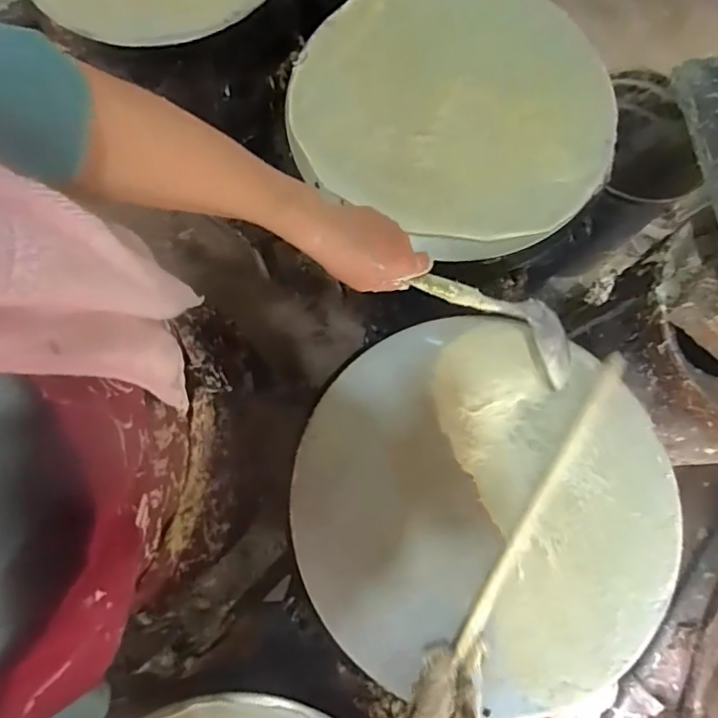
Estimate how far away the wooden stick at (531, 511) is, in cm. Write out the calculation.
Endpoints: (620, 358), (455, 663)
True size ≈ 34.9 cm
Apparent size = √((620 - 455)² + (663 - 358)²) = 347 px
Focal length ≈ 570 px
Distance from the camera = focal length × true size / apparent size = 570 × 34.9 / 347 = 57.3 cm
